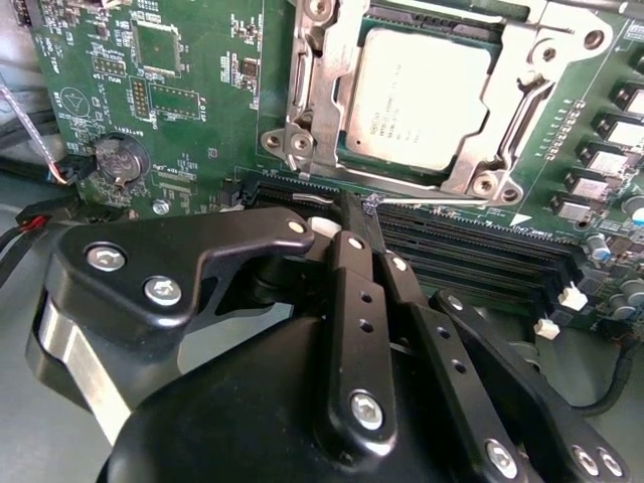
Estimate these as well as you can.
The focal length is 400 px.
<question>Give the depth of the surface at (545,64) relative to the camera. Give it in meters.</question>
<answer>0.118 m.</answer>
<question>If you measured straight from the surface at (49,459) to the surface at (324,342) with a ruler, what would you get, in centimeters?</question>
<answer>11.1 cm.</answer>
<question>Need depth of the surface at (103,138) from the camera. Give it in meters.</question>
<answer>0.167 m.</answer>
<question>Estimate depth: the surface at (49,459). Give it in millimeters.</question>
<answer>126 mm.</answer>
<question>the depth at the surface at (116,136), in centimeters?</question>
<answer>16.6 cm.</answer>
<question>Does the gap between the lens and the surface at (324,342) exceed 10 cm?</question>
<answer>No.</answer>
